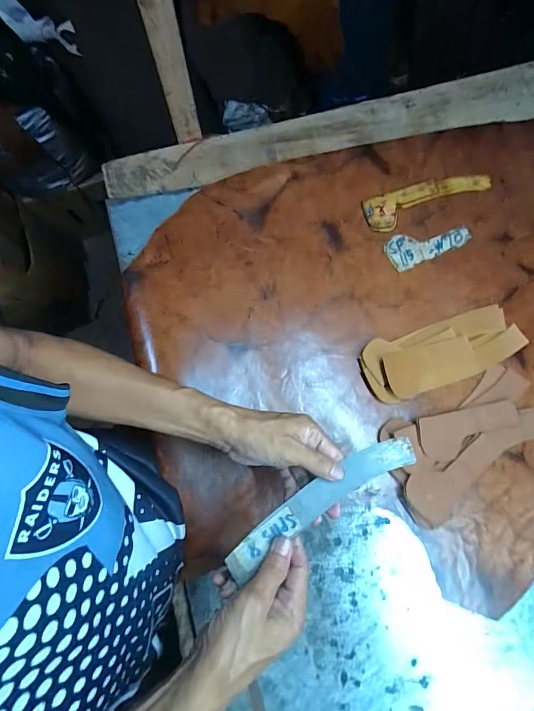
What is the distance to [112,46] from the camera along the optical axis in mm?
1009

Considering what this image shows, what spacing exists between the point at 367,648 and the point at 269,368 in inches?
13.58

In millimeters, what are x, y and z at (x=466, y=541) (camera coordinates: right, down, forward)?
(245, 228, 450)

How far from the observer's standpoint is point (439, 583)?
0.443 m

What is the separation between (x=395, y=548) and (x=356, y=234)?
42.9 cm

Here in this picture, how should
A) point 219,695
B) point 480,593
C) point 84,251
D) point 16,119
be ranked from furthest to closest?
point 84,251 → point 16,119 → point 480,593 → point 219,695

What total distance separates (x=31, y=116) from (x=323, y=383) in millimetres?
1166

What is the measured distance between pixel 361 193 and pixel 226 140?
23.1 cm

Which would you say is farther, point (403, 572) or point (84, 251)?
point (84, 251)

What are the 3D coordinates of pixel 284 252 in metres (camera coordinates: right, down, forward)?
(0.025, -0.150, 0.534)

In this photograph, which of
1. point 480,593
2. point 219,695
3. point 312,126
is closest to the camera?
point 219,695

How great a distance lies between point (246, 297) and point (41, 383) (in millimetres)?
319

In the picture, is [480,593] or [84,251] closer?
[480,593]

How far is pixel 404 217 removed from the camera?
1.809 feet

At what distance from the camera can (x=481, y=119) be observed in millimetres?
593

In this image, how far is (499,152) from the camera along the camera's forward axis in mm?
573

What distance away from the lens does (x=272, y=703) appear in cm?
40.1

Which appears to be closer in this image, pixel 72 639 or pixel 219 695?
pixel 72 639

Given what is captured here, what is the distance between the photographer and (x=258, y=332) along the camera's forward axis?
50.4cm

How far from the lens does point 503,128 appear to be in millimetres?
589

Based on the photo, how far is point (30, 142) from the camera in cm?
109.0

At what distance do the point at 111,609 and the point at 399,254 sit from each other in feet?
1.730

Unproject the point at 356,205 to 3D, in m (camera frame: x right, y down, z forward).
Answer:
(0.135, -0.225, 0.551)
